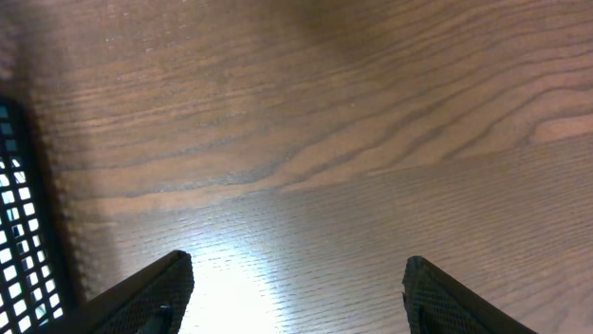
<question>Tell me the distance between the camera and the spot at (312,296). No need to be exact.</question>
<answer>Approximately 27 cm.</answer>
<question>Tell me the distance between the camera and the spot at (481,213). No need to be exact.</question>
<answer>Approximately 27 cm.</answer>
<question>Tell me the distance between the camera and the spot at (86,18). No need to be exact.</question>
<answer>Approximately 24 cm.</answer>
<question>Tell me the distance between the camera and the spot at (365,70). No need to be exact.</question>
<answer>Approximately 25 cm.</answer>
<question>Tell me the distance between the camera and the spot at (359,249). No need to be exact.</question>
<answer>Approximately 27 cm.</answer>
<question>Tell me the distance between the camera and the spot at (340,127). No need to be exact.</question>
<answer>Approximately 26 cm.</answer>
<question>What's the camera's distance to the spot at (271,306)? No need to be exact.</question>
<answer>Around 27 cm.</answer>
